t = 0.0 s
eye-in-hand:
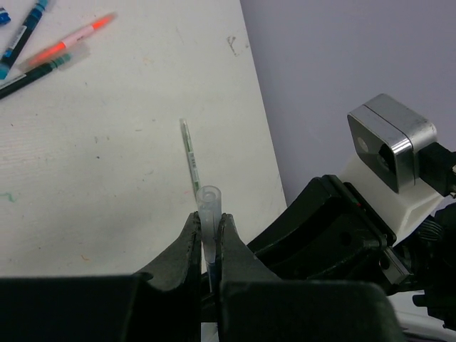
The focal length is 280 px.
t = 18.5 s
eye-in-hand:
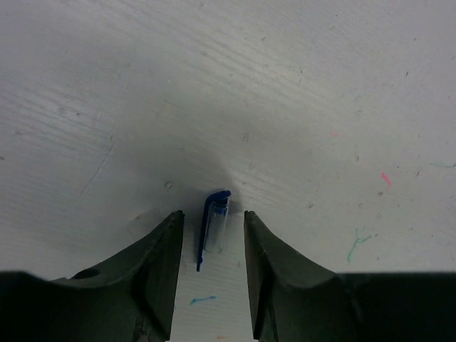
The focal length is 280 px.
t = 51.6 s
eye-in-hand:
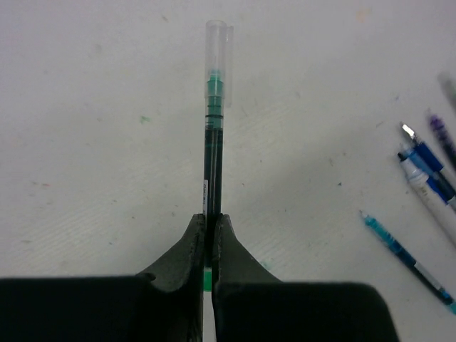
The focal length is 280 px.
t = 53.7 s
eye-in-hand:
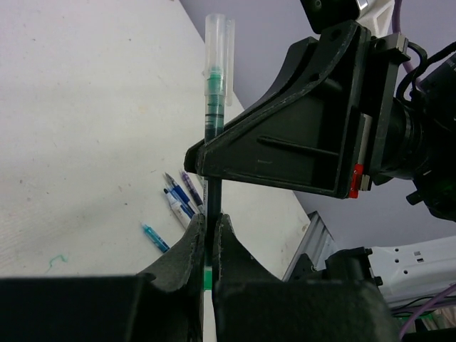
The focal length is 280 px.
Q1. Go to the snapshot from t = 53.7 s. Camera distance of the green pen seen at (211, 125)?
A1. 5.4 inches.

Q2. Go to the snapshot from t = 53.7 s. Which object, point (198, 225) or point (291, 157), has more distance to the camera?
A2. Point (291, 157).

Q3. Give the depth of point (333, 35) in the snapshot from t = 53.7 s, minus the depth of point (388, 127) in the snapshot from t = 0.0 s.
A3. 1.0 inches.

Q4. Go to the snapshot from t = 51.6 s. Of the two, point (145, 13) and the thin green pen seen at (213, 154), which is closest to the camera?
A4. The thin green pen seen at (213, 154).

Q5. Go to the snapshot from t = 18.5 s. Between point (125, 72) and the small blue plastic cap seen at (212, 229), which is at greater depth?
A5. The small blue plastic cap seen at (212, 229).

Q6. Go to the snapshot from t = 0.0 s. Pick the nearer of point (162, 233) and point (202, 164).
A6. Point (162, 233).

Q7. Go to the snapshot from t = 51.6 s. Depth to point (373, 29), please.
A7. 10.4 inches.

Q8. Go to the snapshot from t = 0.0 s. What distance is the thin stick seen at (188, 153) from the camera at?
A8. 17.2 inches.

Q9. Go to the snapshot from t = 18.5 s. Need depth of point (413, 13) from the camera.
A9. 5.8 inches.

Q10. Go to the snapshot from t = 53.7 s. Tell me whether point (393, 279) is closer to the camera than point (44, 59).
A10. No.

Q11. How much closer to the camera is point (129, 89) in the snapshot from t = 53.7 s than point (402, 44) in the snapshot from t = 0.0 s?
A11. 5.4 inches.

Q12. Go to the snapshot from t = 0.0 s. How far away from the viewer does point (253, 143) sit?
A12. 24.4 inches.

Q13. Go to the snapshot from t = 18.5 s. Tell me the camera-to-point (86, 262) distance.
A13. 5.8 inches.

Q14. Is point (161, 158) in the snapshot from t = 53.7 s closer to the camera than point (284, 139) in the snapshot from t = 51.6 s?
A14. No.

